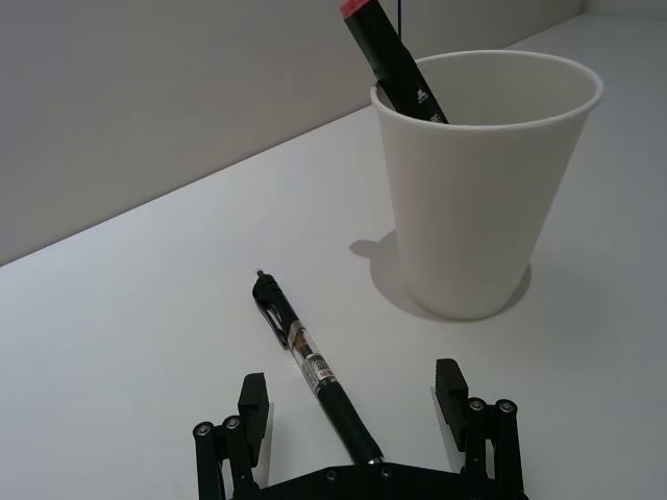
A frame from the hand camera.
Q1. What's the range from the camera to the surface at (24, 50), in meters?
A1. 0.251 m

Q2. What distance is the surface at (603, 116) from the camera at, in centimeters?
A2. 40.8 cm

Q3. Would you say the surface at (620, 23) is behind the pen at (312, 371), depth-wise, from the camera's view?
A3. yes

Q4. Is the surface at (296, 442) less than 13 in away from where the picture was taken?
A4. yes

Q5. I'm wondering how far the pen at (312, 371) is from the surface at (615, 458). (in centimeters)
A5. 14.3 cm

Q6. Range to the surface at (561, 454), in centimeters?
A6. 18.2 cm

